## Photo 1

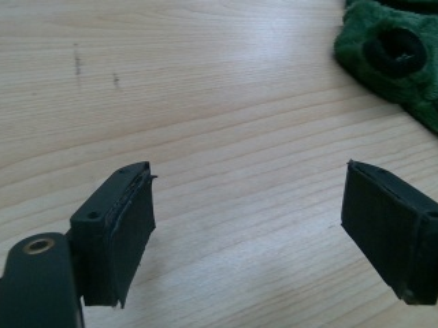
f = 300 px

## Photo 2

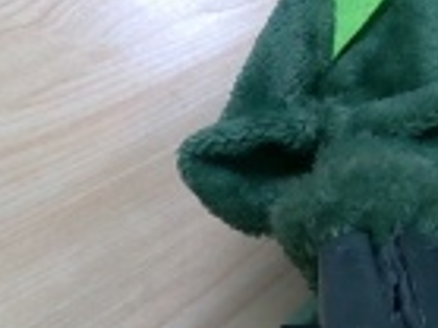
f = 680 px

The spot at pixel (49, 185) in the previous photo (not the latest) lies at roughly 13.8 centimeters from the camera.
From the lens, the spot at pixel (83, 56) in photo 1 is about 18.3 centimeters away.
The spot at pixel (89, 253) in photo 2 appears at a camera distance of 21.4 centimeters.
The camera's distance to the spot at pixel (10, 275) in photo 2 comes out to 21.1 centimeters.
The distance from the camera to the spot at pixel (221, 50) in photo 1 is 20.3 centimeters.
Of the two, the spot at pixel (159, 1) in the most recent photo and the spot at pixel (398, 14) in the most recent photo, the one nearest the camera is the spot at pixel (398, 14) in the most recent photo.
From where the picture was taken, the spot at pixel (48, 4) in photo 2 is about 28.8 centimeters away.
